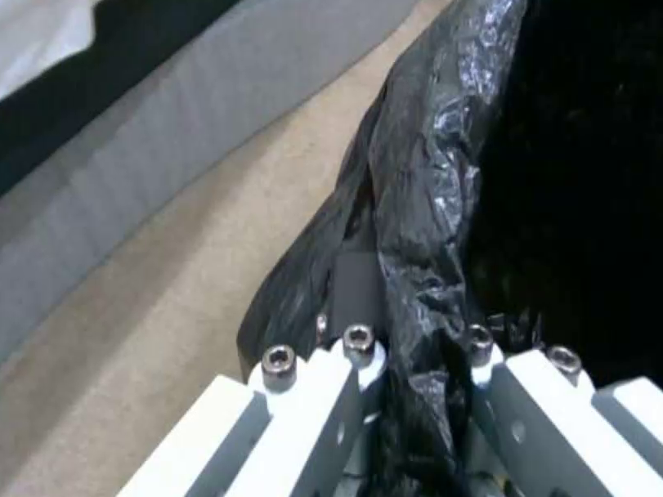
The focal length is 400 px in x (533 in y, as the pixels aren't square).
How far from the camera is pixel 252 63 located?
0.64m

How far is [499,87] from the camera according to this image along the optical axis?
12.0 cm

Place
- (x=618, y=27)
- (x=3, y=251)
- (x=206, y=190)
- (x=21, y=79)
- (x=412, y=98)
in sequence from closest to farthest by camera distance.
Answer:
(x=412, y=98) < (x=618, y=27) < (x=21, y=79) < (x=3, y=251) < (x=206, y=190)

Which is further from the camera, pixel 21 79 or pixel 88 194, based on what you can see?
pixel 88 194

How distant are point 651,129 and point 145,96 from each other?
1.728ft

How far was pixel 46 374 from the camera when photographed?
501mm

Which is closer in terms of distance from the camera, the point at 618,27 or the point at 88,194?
the point at 618,27

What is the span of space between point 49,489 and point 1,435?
82 millimetres

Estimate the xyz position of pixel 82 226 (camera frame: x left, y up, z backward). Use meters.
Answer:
(0.316, 0.021, -0.523)

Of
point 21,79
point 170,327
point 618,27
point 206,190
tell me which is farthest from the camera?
point 206,190

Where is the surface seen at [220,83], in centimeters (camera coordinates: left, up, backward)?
(16.7, 18.7, -61.1)

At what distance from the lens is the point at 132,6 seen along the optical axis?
0.43 meters

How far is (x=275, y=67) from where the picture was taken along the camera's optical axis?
67.9 centimetres

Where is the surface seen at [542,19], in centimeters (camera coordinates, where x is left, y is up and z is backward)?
(-8.8, 7.2, -16.0)

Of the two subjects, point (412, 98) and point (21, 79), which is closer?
point (412, 98)

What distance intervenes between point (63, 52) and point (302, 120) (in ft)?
1.44

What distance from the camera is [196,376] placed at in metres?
0.51

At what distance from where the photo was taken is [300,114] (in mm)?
753

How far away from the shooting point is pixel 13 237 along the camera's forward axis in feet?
1.49

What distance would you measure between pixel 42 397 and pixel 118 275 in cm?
13.9

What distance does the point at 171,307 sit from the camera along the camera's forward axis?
1.802 ft

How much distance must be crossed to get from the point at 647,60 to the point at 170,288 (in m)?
0.55

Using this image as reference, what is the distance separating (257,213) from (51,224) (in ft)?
0.86
